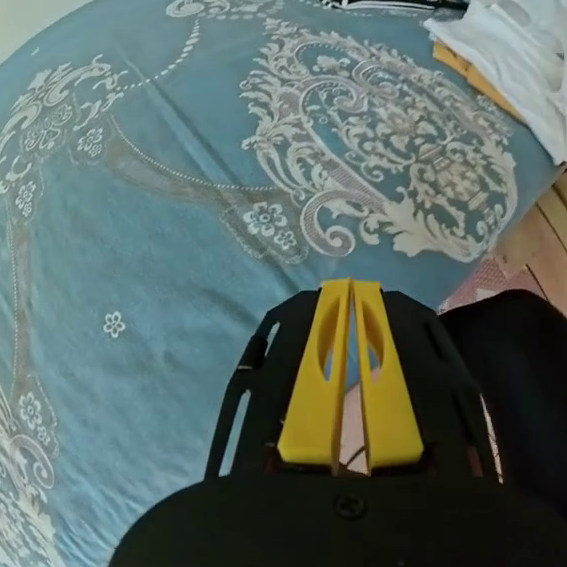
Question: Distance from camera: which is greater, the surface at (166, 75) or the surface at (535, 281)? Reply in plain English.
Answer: That would be the surface at (535, 281).

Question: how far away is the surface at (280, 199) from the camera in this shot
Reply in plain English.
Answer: I'd say 12.2 in.

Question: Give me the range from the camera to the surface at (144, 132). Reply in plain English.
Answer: It's about 13.0 in away.

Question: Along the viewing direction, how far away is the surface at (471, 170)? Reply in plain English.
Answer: 13.1 in, roughly.

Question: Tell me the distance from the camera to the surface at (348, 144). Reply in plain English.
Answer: Estimated at 13.1 in.

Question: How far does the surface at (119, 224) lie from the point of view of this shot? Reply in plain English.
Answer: That's 11.7 in.

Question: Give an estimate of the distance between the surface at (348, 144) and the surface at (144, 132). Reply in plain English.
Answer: About 10.7 in apart.

